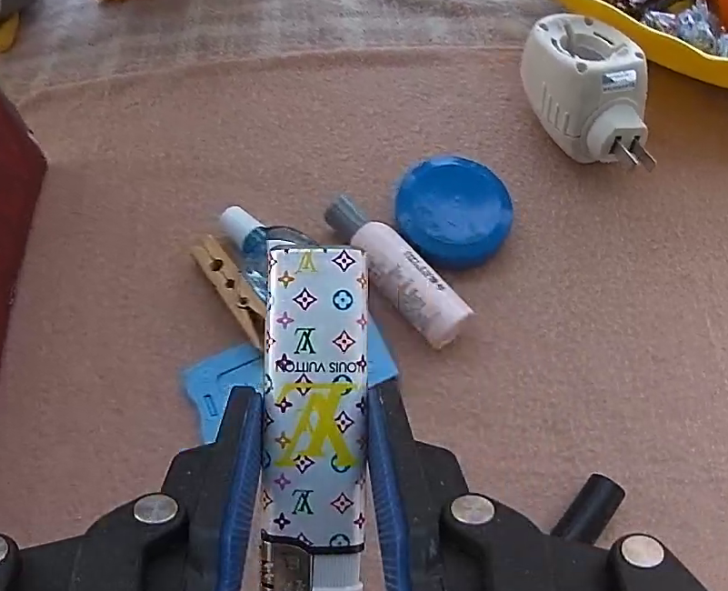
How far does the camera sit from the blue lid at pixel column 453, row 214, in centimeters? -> 22.7
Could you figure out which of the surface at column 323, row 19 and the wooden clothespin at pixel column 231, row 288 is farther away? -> surface at column 323, row 19
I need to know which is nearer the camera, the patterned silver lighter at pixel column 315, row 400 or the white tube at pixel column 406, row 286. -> patterned silver lighter
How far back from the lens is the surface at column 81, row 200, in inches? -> 9.8
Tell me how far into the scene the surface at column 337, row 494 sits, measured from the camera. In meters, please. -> 0.108
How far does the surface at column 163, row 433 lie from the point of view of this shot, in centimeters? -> 20.5
